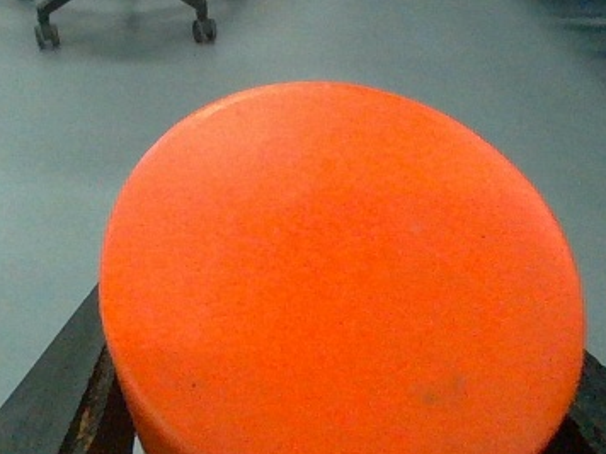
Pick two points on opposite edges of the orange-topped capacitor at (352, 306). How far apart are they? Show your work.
Real span ≈ 4.5 cm
Opposite edges: (101, 306), (584, 306)
Apparent span = 584 - 101 = 483 px
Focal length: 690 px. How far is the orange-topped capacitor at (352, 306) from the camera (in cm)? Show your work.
Depth = focal length × real span / apparent span = 690 × 4.5 / 483 = 6.4 cm
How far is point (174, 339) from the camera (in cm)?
6.2
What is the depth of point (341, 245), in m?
0.064
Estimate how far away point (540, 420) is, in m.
0.059
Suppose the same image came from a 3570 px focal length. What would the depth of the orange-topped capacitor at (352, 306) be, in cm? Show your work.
Depth = focal length × real span / apparent span = 3570 × 4.5 / 483 = 33.3 cm
